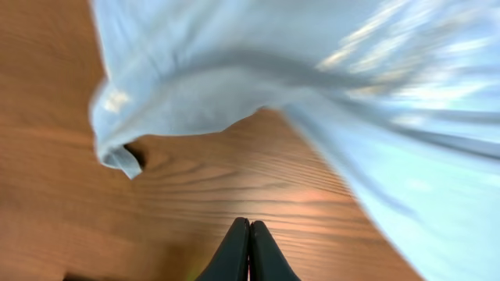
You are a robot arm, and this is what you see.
Question: From the gripper's perspective, how far above or below its aim is the blue fabric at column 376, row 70, in centimetres?
Answer: up: 3.6 centimetres

Question: Is the blue fabric found on the right side of the jaws from the camera's view?
Answer: yes

Question: How far away from the viewer does the blue fabric sit, in centimetres?
Answer: about 19.1 centimetres

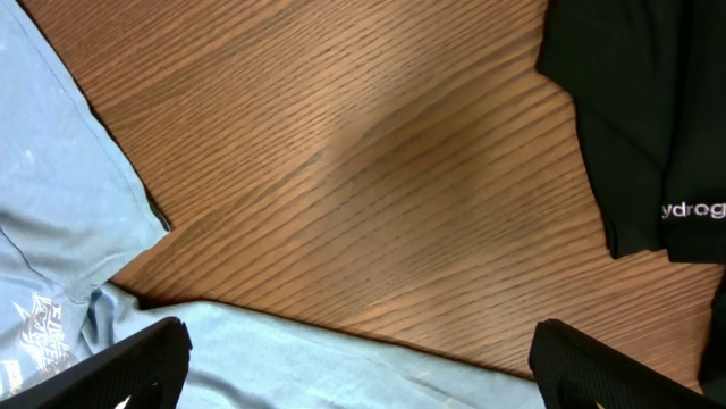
Question: Is the cloth at column 79, row 223 found on the right side of the jaws from the camera's view?
Answer: no

Question: How far away from the viewer does the cloth at column 79, row 223 sit, in centimetres?
Answer: about 28.3 centimetres

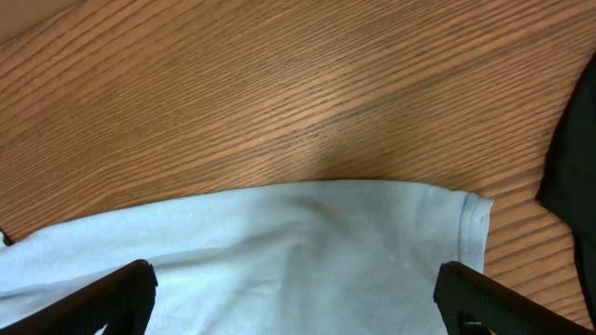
Question: Is the fabric at column 311, row 257 found on the right side of the jaws from the camera's view?
Answer: yes

Question: How far away from the viewer does the fabric at column 311, row 257 sit, in centimetres?
Answer: about 22.5 centimetres

